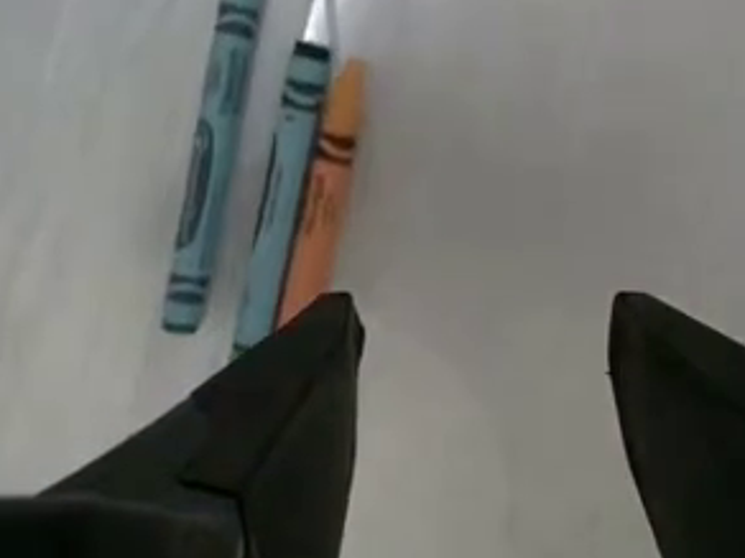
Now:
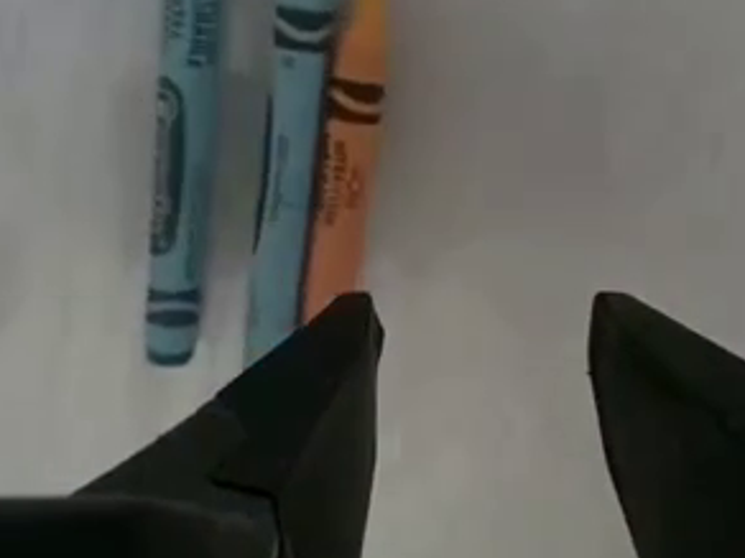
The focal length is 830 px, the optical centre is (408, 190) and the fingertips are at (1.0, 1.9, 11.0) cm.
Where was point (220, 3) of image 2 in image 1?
[246, 76]
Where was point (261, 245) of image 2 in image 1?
[257, 247]
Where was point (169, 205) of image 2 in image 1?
[194, 211]
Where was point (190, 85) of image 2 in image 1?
[219, 127]
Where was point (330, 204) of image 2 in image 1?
[309, 220]
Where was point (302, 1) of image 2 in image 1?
[304, 76]
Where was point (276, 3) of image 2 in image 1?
[286, 77]
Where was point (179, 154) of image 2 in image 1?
[206, 174]
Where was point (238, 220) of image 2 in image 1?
[243, 233]
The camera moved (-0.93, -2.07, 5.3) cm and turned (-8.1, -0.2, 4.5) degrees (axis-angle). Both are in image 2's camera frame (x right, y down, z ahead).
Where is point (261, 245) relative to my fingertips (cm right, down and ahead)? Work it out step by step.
Same point in image 1: (257, 247)
Lens distortion: small
Corrected for the turn = (257, 247) rotated by (8.1, 0.2, -4.5) degrees = (260, 141)
Parallax in y = 141 - 245 = -104 px
Pixels from centre = 141 - 190 = -49 px
Depth = (focal length * move down - pixels from centre * move ahead) / parallax = (830 * (-2.07) - (-49) * 5.3) / (-104) = (-1718.1 - (-259.7)) / (-104) = -1458.4 / (-104) = 14.0 cm
Right of the camera = (x - centre x) * depth / focal length = (261 - 408) * 14.0 / 830 = -2.5 cm
Down from the camera = (y - centre y) * depth / focal length = (245 - 190) * 14.0 / 830 = 0.9 cm
From the fingertips = (right, down, depth) - fingertips = (-2.5, 0.9, 14.0) - (1.0, 1.9, 11.0) = (-3.5, -1.0, 3.0) cm
Between the fingers? no
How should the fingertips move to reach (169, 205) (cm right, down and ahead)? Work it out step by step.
Same point in image 1: (194, 211)
Lens distortion: small
Corrected for the turn = (194, 211) rotated by (8.1, 0.2, -4.5) degrees = (194, 110)
Parallax in y = 110 - 205 = -95 px
Pixels from centre = 110 - 190 = -80 px
Depth = (focal length * move down - pixels from centre * move ahead) / parallax = (830 * (-2.07) - (-80) * 5.3) / (-95) = (-1718.1 - (-424)) / (-95) = -1294.1 / (-95) = 13.6 cm
Right of the camera = (x - centre x) * depth / focal length = (169 - 408) * 13.6 / 830 = -3.9 cm
Down from the camera = (y - centre y) * depth / focal length = (205 - 190) * 13.6 / 830 = 0.2 cm
From the fingertips = (right, down, depth) - fingertips = (-3.9, 0.2, 13.6) - (1.0, 1.9, 11.0) = (-4.9, -1.7, 2.6) cm
Between the fingers? no
